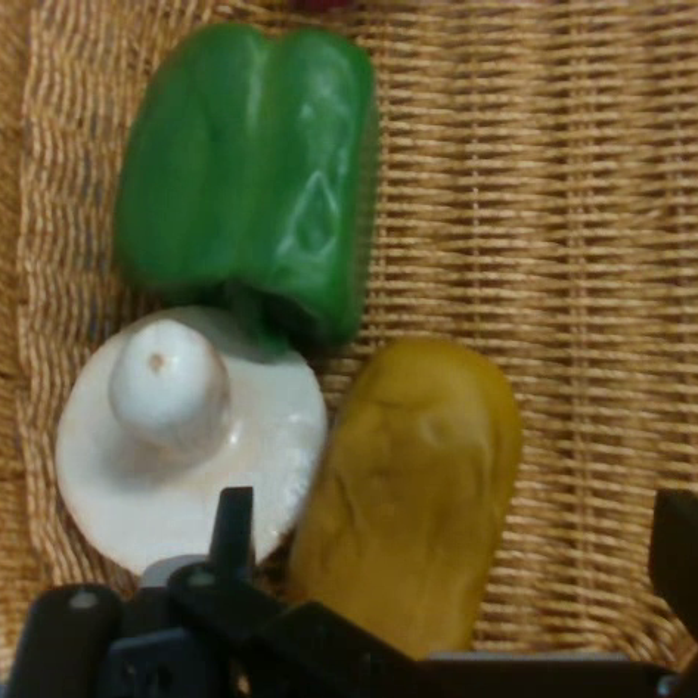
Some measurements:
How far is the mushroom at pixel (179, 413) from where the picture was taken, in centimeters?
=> Approximately 20.0 cm.
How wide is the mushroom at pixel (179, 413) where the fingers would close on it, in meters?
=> I'd say 0.071 m.
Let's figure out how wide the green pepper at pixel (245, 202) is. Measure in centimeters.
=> That'd be about 6.8 cm.
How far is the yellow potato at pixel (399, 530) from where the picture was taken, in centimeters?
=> Estimated at 20.8 cm.
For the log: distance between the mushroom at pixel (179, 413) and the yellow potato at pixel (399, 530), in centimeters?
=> Around 5.8 cm, point to point.
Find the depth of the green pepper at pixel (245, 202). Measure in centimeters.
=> It's 22.1 cm away.
